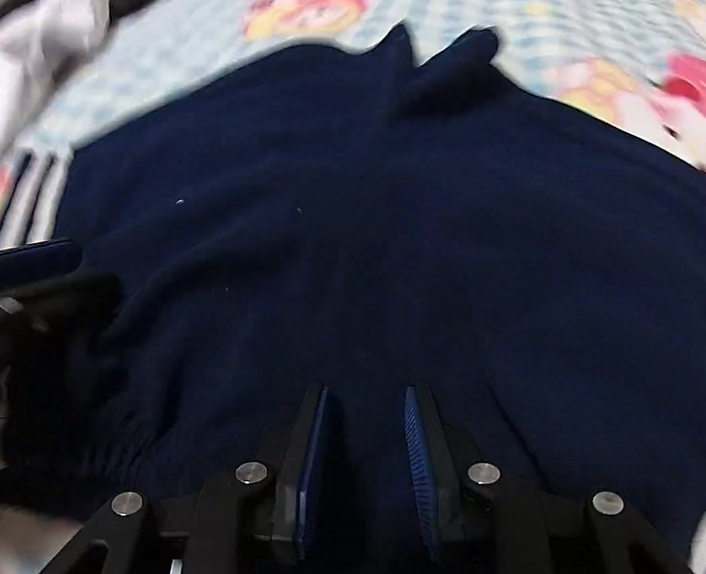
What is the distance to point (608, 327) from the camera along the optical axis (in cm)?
12.6

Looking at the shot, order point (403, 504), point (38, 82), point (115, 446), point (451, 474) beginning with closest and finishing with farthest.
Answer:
point (451, 474), point (403, 504), point (115, 446), point (38, 82)

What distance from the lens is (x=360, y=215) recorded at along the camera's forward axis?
0.551ft

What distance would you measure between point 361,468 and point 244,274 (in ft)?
0.289

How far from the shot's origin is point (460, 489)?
0.075 m

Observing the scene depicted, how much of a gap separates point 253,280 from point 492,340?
93 millimetres

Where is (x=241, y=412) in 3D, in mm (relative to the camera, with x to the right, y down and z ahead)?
(-39, 43, 134)

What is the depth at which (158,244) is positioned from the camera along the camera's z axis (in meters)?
0.181

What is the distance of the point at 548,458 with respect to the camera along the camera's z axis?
0.110 meters

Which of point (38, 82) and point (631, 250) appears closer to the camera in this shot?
point (631, 250)

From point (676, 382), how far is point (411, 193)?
0.130 metres

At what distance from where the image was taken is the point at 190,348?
0.150 metres

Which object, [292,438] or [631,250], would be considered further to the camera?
[631,250]

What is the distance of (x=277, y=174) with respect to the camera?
0.617 feet

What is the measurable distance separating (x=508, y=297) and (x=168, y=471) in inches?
5.38

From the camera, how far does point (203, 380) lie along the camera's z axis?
0.471 feet

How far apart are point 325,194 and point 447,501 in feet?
0.448

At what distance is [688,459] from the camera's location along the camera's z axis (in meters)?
0.096

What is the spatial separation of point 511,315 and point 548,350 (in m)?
0.018

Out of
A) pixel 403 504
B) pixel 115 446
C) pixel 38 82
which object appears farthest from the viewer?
pixel 38 82

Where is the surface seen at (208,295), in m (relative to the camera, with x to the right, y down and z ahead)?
(-0.058, 0.003, 0.160)

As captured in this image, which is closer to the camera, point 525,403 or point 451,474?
point 451,474

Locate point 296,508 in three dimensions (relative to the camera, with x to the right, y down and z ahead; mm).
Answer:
(-11, 42, 71)
